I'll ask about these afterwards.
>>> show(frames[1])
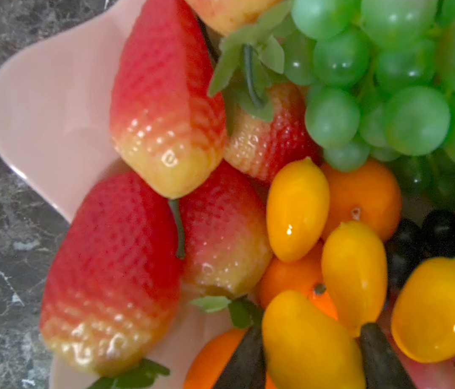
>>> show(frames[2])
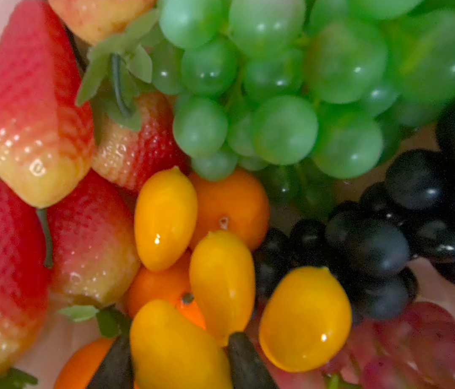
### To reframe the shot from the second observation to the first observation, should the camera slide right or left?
left

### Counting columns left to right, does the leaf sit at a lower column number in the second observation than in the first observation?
yes

